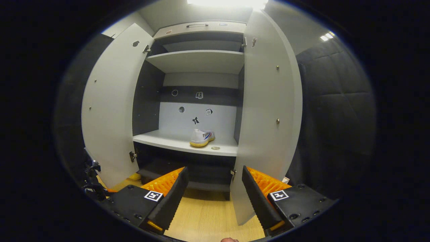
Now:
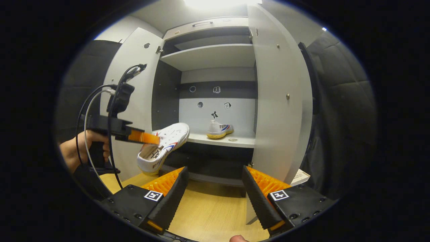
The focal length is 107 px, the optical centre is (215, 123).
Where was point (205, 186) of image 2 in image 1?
[188, 191]
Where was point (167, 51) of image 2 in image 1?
[154, 51]
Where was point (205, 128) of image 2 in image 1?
[186, 134]
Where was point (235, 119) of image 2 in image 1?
[216, 126]
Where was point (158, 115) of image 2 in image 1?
[139, 119]
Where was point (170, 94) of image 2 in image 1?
[151, 97]
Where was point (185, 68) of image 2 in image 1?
[170, 70]
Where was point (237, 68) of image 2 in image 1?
[222, 74]
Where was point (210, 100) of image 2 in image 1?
[192, 105]
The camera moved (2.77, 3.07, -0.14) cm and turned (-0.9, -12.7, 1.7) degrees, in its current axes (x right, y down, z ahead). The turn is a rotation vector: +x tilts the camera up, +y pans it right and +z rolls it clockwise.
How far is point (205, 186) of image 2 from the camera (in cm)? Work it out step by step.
In image 1: (188, 191)
Lens distortion: too large to triangulate
Estimated depth: about 47.2 cm
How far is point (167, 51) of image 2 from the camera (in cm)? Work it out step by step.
In image 1: (154, 51)
Lens distortion: too large to triangulate
Estimated depth: about 43.6 cm
